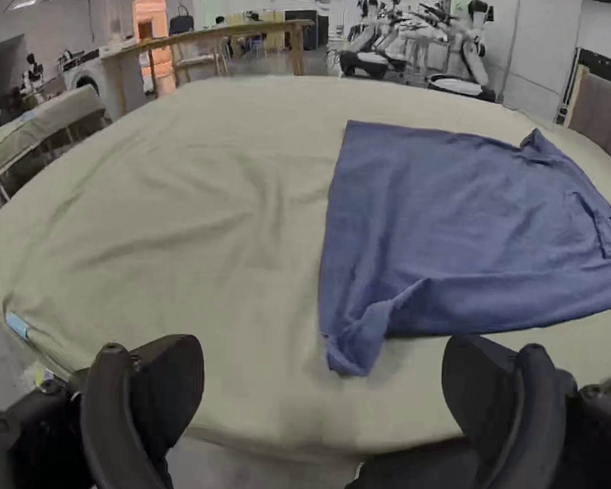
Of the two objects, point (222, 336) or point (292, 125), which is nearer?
point (222, 336)

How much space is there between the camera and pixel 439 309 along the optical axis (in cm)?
18.6

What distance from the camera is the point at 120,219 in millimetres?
273

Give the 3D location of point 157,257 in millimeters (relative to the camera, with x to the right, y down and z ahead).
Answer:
(-151, 16, 237)

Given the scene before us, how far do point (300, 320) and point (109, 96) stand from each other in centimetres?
256.1

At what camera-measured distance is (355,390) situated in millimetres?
163

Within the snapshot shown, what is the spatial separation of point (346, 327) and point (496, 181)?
13.48 inches

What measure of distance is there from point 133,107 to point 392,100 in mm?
2441

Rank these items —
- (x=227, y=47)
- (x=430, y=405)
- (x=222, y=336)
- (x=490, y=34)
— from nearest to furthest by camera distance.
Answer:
(x=430, y=405)
(x=222, y=336)
(x=490, y=34)
(x=227, y=47)

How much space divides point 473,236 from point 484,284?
7.4 centimetres

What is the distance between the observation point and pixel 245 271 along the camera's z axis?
22.8cm

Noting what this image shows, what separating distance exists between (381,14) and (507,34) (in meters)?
1.725

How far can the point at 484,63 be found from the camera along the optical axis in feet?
7.850

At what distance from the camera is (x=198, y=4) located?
407.2cm

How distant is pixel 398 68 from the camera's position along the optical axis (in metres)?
3.690

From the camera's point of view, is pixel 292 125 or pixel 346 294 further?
pixel 292 125

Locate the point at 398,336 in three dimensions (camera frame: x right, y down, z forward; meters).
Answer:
(0.072, 0.074, 0.189)

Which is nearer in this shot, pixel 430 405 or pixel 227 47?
pixel 430 405

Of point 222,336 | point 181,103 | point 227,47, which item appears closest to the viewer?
point 222,336

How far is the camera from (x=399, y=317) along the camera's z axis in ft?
0.608

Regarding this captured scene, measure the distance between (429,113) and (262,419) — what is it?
0.737 metres

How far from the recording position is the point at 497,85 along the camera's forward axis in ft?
7.611

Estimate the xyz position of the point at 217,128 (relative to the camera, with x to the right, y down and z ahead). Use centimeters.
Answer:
(-18.4, -23.2, 47.5)
